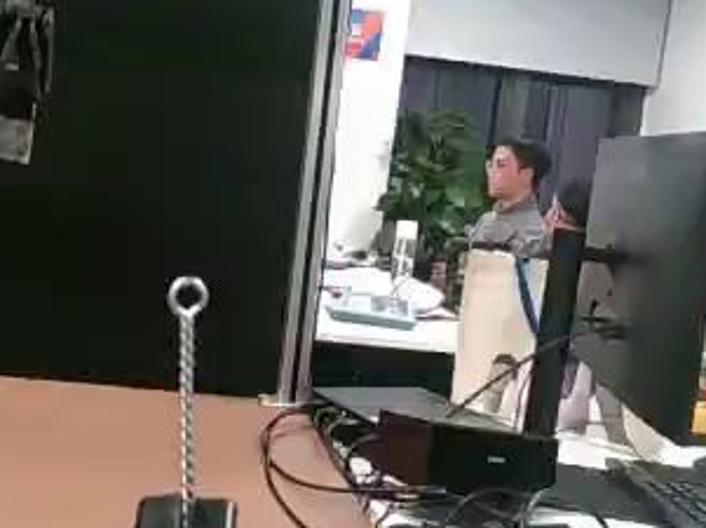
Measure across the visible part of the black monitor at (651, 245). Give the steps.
Real size ~ 31.4 cm
Opposite edges: (628, 406), (668, 134)
Size in pixels = sqrt((668 - 628)**2 + (406 - 134)**2) = 275 px
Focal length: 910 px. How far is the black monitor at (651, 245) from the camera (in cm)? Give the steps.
Distance from the camera = focal length * real size / size in pixels = 910 * 31.4 / 275 = 103.9 cm
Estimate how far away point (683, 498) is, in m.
1.097
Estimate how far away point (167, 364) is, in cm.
136.8
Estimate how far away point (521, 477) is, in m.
1.022
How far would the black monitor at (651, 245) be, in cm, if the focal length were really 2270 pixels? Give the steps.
Distance from the camera = focal length * real size / size in pixels = 2270 * 31.4 / 275 = 259.2 cm
